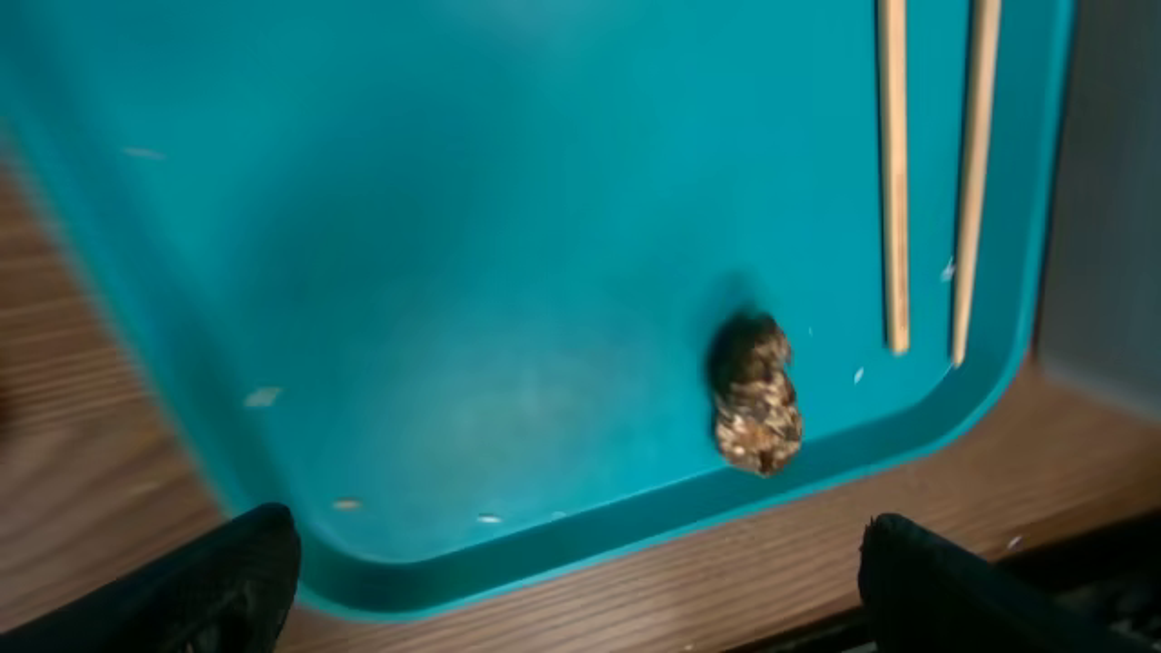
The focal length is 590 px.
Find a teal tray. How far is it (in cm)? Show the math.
Pixel: (429, 211)
Edges: (106, 309), (1033, 309)
Apparent size = 1033 - 106 = 927 px
Actual size ≈ 31.5 cm
Depth = focal length · actual size / apparent size = 590 · 31.5 / 927 = 20.0 cm
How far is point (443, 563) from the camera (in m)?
0.232
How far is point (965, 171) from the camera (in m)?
0.212
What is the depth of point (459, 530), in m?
0.231
